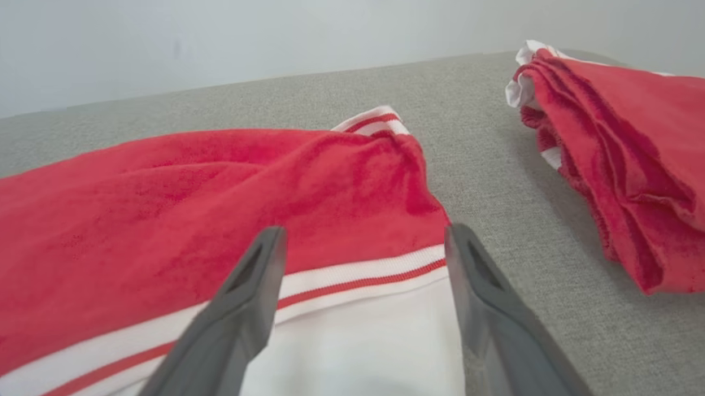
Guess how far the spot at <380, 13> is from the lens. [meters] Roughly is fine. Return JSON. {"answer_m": 0.52}
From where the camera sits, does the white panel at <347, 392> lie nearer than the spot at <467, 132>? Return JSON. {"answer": true}
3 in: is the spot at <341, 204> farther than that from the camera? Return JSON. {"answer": true}
